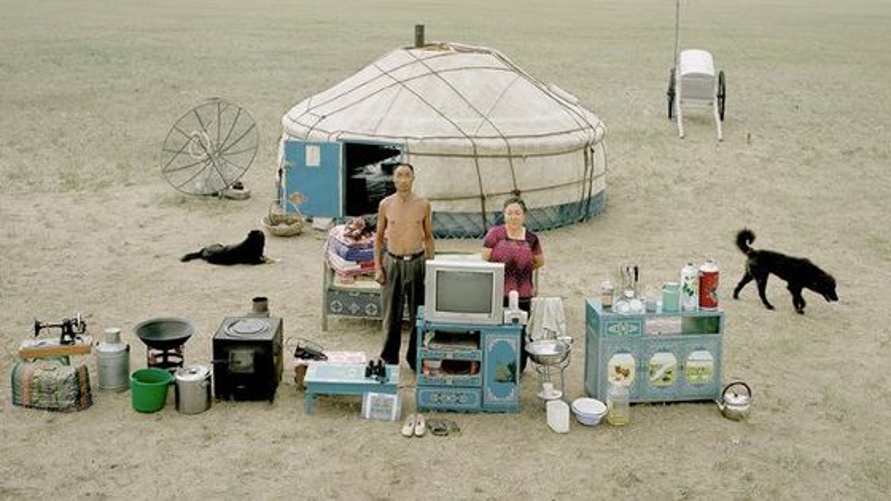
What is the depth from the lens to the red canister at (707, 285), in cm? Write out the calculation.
Edges: (709, 260), (709, 309)
Physical size across the view ≈ 35.9 cm
Apparent size = 309 - 260 = 49 px
Focal length ≈ 1070 px
Distance from the camera = focal length × physical size / apparent size = 1070 × 35.9 / 49 = 783.9 cm
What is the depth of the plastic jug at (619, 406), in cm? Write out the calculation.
Edges: (617, 381), (618, 426)
Physical size across the view ≈ 32.8 cm
Apparent size = √((618 - 617)² + (426 - 381)²) = 45 px
Distance from the camera = focal length × physical size / apparent size = 1070 × 32.8 / 45 = 779.9 cm
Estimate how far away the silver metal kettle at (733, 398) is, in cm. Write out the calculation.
Edges: (735, 380), (735, 420)
Physical size across the view ≈ 29.5 cm
Apparent size = 420 - 380 = 40 px
Distance from the camera = focal length × physical size / apparent size = 1070 × 29.5 / 40 = 789.1 cm
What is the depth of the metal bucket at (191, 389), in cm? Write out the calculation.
Edges: (193, 364), (193, 414)
Physical size across the view ≈ 36.5 cm
Apparent size = 414 - 364 = 50 px
Distance from the camera = focal length × physical size / apparent size = 1070 × 36.5 / 50 = 781.1 cm
